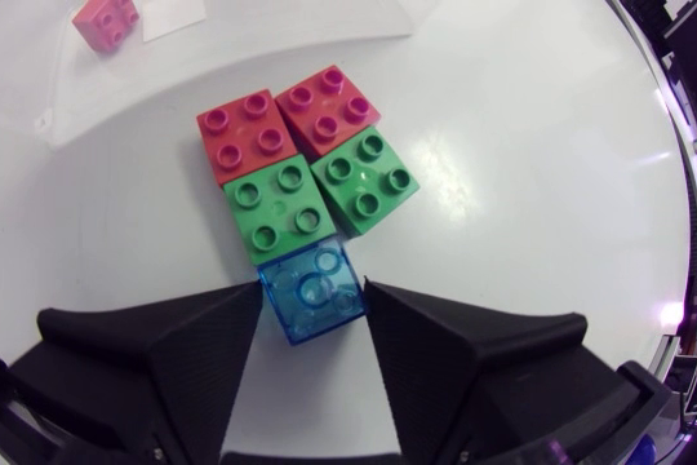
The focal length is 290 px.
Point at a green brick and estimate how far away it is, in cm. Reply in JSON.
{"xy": [274, 195], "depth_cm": 10.3}
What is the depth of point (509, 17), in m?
0.162
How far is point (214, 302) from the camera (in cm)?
7.1
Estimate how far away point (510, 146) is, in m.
0.138
